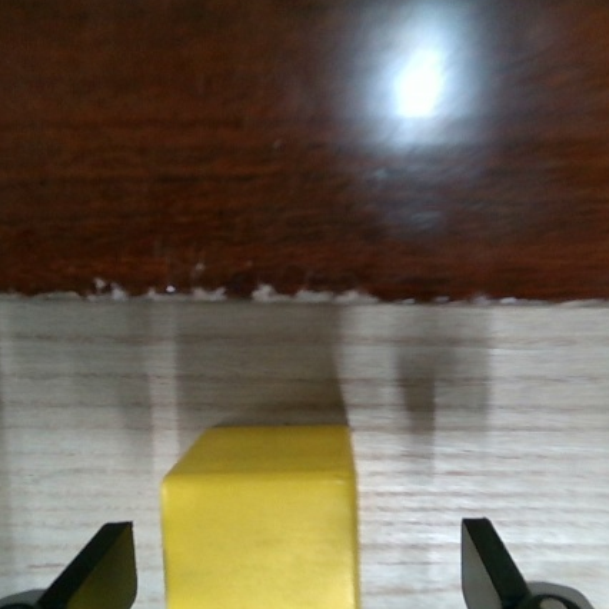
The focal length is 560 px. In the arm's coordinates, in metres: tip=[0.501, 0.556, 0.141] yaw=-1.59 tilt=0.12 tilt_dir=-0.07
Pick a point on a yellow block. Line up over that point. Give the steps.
Yellow block: at (260, 498)
Where the gripper would land: (298, 529)
Offset right in the picture ≈ -0.008 m
Offset up in the picture ≈ 0.017 m
Picture right, in the arm's axes = (cos(yaw), sin(yaw)) = (cos(-1.59), sin(-1.59)) = (-0.019, -1.000)
Picture up, in the arm's axes = (-sin(yaw), cos(yaw)) = (1.000, -0.019)
Move = offset right · picture right + offset up · picture up = -0.008 · (-0.019, -1.000) + 0.017 · (1.000, -0.019) = (0.017, 0.008) m
Goal = tip + move = (0.501, 0.556) + (0.017, 0.008) = (0.518, 0.564) m
Length of the move = √(0.017² + 0.008²) = 0.019 m
Lined up to begin with (within 0.02 m)? 0.019 < 0.02, so yes
